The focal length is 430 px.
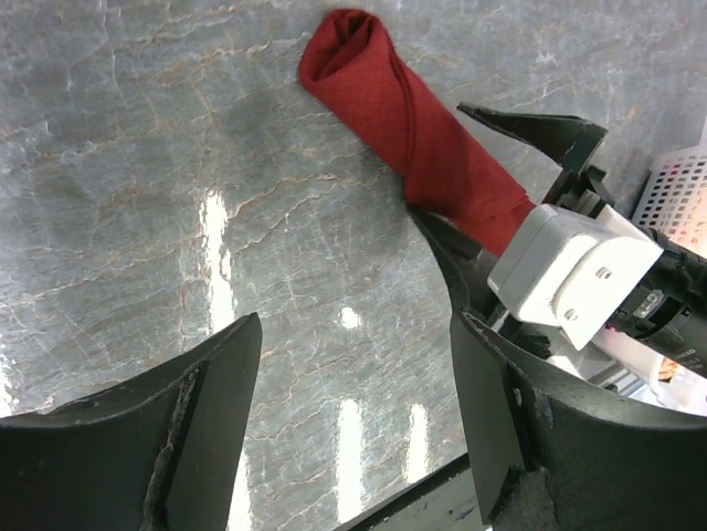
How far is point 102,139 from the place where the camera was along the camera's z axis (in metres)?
0.20

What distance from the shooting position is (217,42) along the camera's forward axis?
22.5 centimetres

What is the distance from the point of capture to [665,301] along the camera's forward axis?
218mm

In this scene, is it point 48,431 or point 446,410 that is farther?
point 446,410

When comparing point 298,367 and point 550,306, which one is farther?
point 298,367

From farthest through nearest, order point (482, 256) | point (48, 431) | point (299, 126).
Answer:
1. point (482, 256)
2. point (299, 126)
3. point (48, 431)

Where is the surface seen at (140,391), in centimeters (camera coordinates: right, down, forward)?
(-4.1, 2.3, 8.1)

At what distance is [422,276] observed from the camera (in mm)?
362

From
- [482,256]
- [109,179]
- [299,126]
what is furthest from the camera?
[482,256]

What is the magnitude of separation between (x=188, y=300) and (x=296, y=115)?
12.7cm

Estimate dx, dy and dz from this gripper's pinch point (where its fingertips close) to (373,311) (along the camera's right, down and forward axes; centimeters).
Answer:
(1.3, 1.6, 18.8)

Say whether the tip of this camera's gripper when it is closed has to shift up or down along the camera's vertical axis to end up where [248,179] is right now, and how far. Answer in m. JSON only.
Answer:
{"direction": "up", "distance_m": 0.070}

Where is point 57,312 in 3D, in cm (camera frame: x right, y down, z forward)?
(-14.8, 2.2, 21.0)

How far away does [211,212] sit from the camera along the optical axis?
0.24 meters

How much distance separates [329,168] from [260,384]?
5.94 inches

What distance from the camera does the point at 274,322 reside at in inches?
11.26

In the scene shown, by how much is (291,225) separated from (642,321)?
207 millimetres

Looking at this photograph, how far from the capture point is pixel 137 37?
20.3 cm

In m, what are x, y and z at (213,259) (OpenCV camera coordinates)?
(-0.085, -0.005, 0.251)

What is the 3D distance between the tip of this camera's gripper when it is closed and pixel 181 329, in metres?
0.14

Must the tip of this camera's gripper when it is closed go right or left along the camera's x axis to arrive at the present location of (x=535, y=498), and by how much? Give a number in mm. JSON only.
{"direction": "right", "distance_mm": 34}

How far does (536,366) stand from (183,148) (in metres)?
0.20

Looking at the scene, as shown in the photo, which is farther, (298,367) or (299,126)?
(298,367)

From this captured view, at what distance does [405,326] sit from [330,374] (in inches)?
3.06

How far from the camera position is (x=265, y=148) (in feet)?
0.83

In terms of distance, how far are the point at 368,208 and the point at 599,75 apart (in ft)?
1.09

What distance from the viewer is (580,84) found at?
44.0cm
